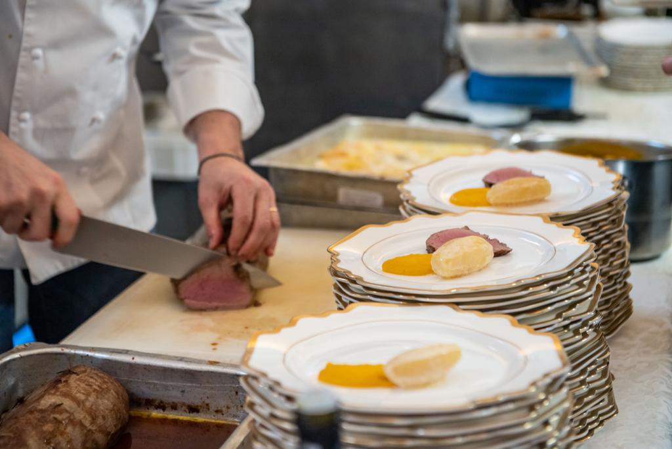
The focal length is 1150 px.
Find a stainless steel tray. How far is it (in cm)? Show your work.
Location: (341, 185)
Edges: (271, 178), (506, 134)
Apparent size = √((506 - 271)² + (178 - 134)²) = 239 px
Physical size ≈ 31.3 cm
Depth = focal length × physical size / apparent size = 1150 × 31.3 / 239 = 150.6 cm
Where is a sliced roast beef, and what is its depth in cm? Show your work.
Location: (218, 281)
Edges: (180, 299), (267, 257)
Apparent size = √((267 - 180)² + (299 - 257)²) = 97 px
Physical size ≈ 10.5 cm
Depth = focal length × physical size / apparent size = 1150 × 10.5 / 97 = 124.5 cm
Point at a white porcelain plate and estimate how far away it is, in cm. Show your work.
Location: (401, 331)
Edges: (246, 353), (566, 361)
Apparent size = √((566 - 246)² + (361 - 353)²) = 320 px
Physical size ≈ 24.2 cm
Depth = focal length × physical size / apparent size = 1150 × 24.2 / 320 = 87.0 cm
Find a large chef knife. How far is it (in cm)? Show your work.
Location: (146, 251)
Edges: (58, 249), (279, 283)
Apparent size = √((279 - 58)² + (283 - 249)²) = 224 px
Physical size ≈ 23.5 cm
Depth = focal length × physical size / apparent size = 1150 × 23.5 / 224 = 120.6 cm
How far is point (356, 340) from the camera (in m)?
0.892
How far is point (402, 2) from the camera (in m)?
2.530
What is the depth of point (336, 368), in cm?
86.0
